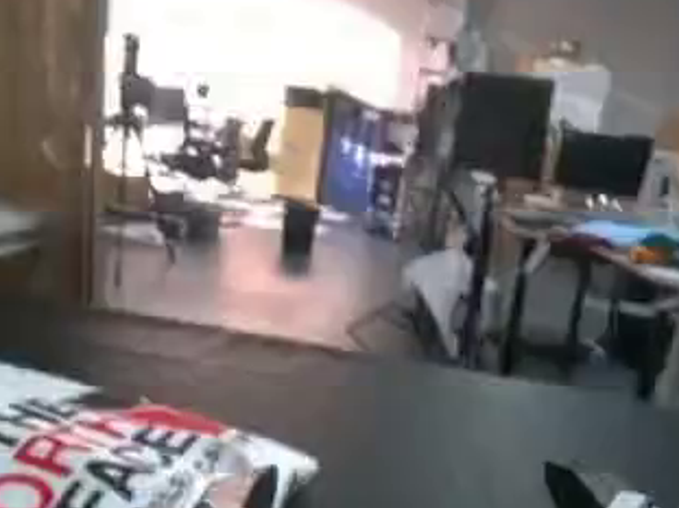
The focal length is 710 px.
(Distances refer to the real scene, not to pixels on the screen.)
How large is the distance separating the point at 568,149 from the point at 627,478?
3908 mm

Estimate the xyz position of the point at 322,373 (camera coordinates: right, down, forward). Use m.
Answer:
(-0.016, 0.114, 0.674)

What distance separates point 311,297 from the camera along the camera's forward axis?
13.918 ft

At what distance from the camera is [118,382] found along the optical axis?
0.597 metres

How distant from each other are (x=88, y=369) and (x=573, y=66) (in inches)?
292.37

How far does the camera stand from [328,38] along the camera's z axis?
23.699 ft

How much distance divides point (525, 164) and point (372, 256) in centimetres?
354.9

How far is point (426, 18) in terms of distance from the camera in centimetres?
742.4

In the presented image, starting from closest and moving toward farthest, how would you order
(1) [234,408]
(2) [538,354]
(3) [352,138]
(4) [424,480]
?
(4) [424,480]
(1) [234,408]
(2) [538,354]
(3) [352,138]

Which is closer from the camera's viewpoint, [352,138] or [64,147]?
[64,147]

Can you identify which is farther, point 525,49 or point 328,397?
point 525,49

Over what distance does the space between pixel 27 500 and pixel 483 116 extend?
2202 mm

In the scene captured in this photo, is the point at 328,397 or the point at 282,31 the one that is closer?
the point at 328,397

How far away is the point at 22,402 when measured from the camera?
1.467 ft

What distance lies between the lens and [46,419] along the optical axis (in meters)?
0.430

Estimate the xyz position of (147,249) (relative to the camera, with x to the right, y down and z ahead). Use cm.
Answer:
(-129.9, -2.3, 494.5)

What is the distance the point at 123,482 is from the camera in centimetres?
37.8

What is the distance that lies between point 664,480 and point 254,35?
6792 millimetres

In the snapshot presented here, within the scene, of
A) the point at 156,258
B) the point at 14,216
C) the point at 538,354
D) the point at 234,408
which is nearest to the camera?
the point at 234,408

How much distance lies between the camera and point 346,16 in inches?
285.42

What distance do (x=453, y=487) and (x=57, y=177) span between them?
45.36 inches

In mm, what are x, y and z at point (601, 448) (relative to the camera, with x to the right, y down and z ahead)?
(224, 166, 585)

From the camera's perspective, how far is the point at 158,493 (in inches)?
14.73
